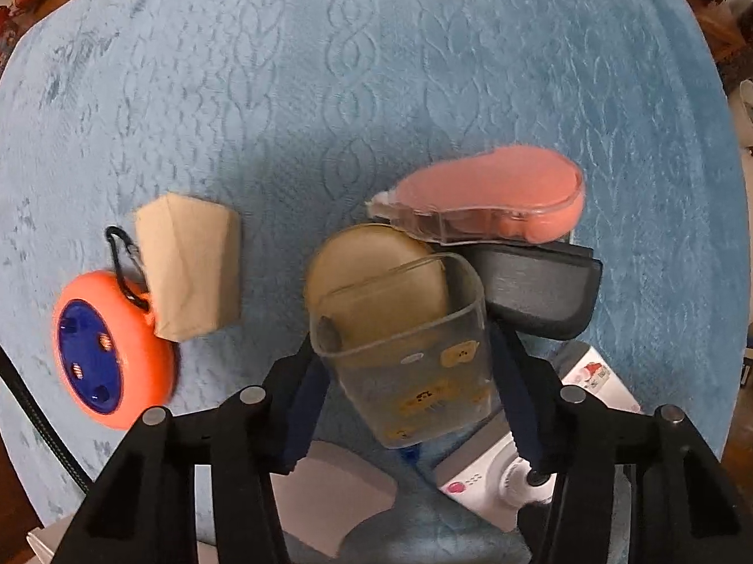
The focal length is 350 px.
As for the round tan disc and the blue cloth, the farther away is the blue cloth.
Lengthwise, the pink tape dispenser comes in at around 7.3 cm.
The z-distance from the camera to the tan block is 11.5 cm.
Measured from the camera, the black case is 12.2 cm away.
